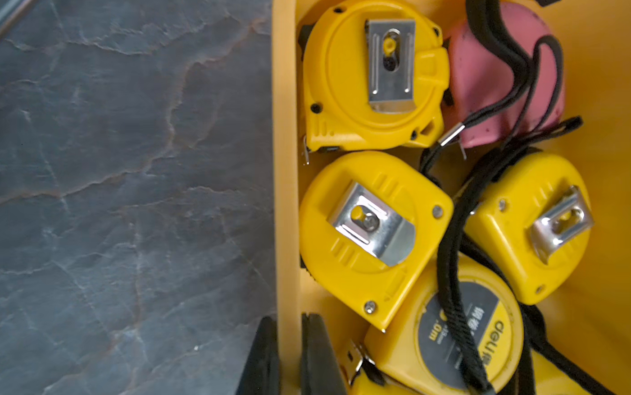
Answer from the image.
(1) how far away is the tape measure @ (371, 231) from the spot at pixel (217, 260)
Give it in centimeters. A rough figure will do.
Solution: 7 cm
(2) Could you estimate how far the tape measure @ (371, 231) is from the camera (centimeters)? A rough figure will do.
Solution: 12 cm
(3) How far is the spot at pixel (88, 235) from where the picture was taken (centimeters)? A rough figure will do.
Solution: 12 cm
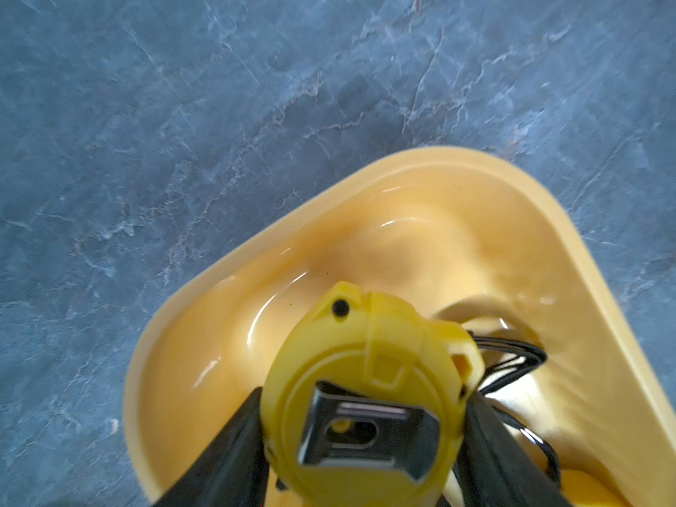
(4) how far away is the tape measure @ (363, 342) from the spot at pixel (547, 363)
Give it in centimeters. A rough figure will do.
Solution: 13 cm
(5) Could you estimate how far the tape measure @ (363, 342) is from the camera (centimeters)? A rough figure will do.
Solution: 7 cm
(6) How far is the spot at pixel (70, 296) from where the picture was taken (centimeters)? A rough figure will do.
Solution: 17 cm
